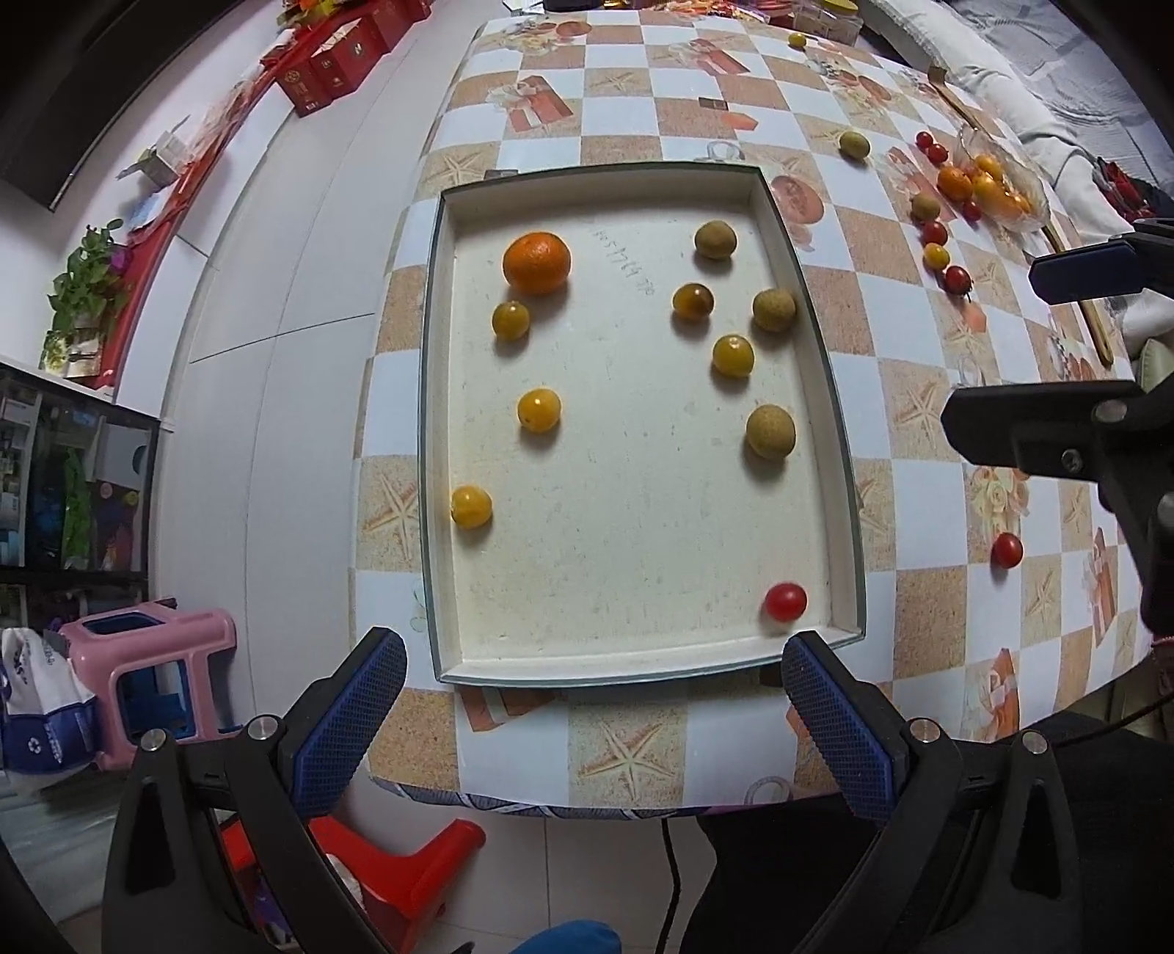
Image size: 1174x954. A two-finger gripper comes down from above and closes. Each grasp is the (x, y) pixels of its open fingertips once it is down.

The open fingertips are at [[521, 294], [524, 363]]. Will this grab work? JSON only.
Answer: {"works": false, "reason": "blocked"}

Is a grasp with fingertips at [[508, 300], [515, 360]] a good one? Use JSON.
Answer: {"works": false, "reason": "blocked"}

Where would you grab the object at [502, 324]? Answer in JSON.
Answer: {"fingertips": [[468, 324], [563, 333]]}

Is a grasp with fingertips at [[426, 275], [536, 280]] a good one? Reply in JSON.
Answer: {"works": false, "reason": "finger_hits_object"}

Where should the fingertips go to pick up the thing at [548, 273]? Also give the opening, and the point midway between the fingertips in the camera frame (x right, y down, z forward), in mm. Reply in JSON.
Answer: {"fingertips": [[491, 289], [588, 263]], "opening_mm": 59, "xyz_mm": [-30, -131, 240]}

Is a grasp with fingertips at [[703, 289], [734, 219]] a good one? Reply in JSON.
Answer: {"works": true}

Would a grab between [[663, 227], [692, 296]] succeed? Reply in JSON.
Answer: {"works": false, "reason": "misses"}

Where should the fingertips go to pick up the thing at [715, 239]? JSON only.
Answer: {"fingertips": [[676, 238], [749, 262]]}

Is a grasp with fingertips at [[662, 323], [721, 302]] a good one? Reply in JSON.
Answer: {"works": true}

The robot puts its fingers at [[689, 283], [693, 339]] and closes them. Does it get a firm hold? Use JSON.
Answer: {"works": true}

